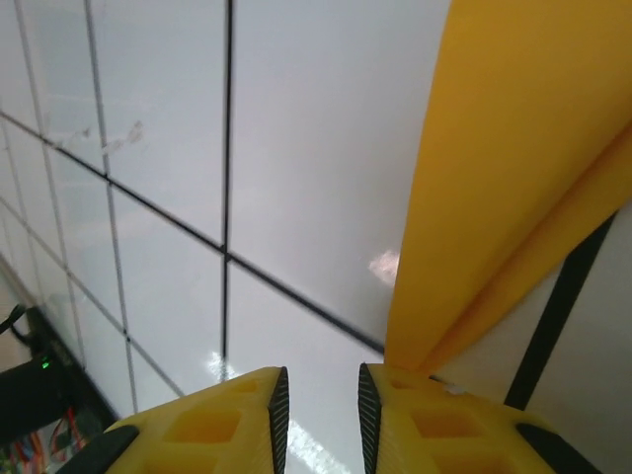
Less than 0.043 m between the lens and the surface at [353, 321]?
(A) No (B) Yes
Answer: A
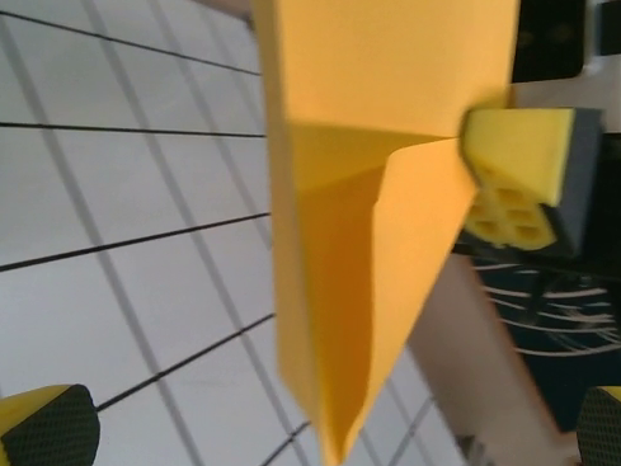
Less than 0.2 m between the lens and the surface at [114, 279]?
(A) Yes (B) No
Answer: B
